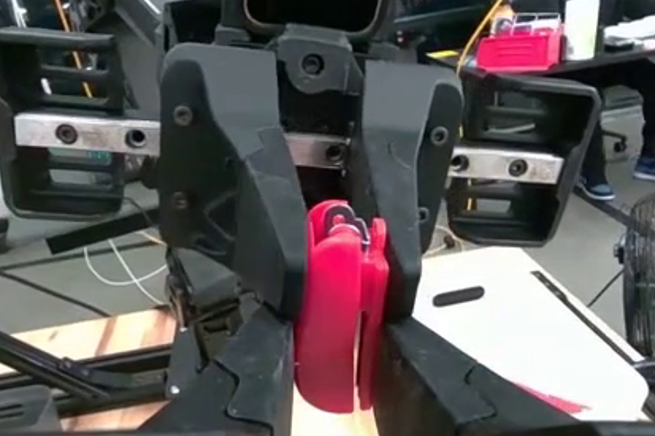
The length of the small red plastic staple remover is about 3.8 cm.
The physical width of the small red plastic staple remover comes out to 1.4 cm.
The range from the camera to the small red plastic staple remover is 9.1 cm.
